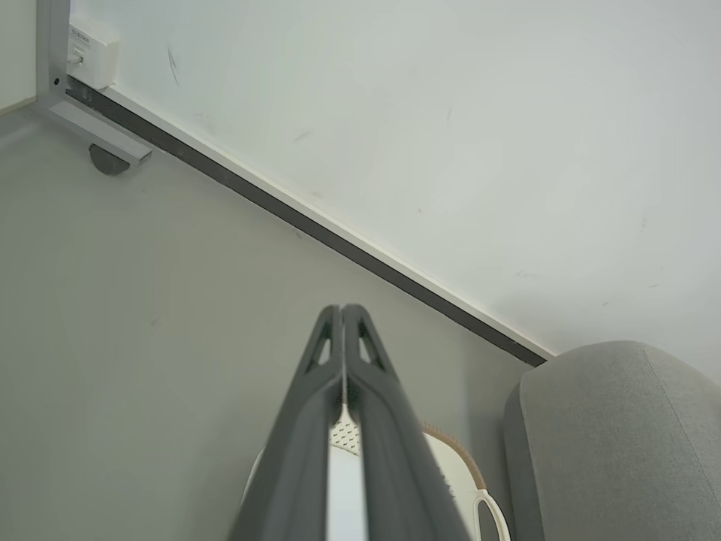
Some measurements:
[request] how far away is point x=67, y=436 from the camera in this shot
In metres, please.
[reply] About 0.377 metres.
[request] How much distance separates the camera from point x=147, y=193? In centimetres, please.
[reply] About 66.5 centimetres.
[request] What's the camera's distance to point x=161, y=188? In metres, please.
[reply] About 0.693 metres.
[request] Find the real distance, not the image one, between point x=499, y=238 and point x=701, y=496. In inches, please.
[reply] About 20.3 inches.
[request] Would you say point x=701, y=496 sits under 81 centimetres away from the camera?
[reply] Yes.
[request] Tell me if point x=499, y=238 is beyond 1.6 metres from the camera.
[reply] No.
